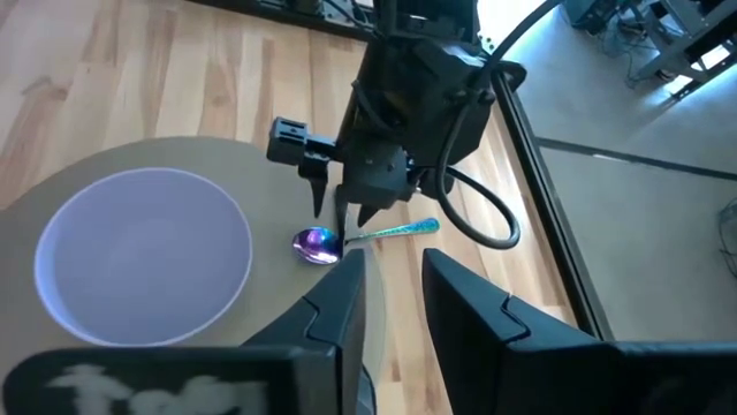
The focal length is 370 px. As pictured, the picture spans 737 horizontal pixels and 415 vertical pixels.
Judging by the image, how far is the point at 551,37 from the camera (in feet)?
9.272

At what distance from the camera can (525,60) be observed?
2534 mm

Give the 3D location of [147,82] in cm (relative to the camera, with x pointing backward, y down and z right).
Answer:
(-44.6, -14.6, -26.2)

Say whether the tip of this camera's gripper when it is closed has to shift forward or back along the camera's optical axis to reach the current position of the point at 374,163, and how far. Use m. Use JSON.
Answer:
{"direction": "forward", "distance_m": 0.197}

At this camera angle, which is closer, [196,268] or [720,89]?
[196,268]

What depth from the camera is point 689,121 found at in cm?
294.9

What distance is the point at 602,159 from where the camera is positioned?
227.3 centimetres

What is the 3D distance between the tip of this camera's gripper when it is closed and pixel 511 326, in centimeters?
4.7

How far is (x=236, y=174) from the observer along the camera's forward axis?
430 mm

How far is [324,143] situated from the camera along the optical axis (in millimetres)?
353

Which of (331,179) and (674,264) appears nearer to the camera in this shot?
(331,179)

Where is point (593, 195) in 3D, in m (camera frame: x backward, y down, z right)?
(-2.074, -0.049, 1.266)

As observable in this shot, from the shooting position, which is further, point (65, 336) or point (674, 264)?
point (674, 264)

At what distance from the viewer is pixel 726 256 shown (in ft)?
7.320

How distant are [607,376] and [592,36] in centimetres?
387.1

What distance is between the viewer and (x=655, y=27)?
2.817 m

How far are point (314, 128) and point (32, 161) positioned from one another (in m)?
0.299

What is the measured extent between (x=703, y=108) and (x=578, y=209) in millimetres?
2277

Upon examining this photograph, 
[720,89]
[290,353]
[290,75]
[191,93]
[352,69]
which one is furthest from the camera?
[720,89]

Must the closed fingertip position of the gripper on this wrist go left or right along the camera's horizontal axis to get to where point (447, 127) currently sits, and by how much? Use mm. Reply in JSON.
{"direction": "right", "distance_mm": 45}

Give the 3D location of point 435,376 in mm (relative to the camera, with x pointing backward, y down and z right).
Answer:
(-399, 184, 74)

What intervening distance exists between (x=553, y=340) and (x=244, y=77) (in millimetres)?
520

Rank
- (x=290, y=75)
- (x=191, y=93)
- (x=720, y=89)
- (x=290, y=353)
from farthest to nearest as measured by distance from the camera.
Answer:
(x=720, y=89)
(x=290, y=75)
(x=191, y=93)
(x=290, y=353)

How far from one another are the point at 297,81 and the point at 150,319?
1.177 ft

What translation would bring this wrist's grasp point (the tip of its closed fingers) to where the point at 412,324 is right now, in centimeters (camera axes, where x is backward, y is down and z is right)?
(-30.9, 11.6, 4.1)

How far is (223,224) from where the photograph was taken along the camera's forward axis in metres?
0.351

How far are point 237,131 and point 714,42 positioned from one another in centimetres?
347.0
